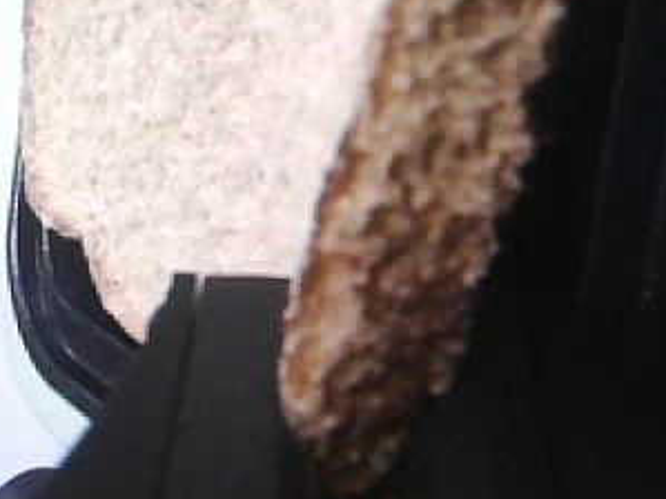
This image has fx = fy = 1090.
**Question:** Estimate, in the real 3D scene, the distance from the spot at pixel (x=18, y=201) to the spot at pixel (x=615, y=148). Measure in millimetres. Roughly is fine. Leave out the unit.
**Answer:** 135

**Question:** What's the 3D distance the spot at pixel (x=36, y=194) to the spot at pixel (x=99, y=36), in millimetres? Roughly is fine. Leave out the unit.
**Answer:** 33

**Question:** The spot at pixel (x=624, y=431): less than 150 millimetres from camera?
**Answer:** Yes.

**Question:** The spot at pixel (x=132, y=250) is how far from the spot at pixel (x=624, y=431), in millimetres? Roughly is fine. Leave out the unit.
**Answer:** 88

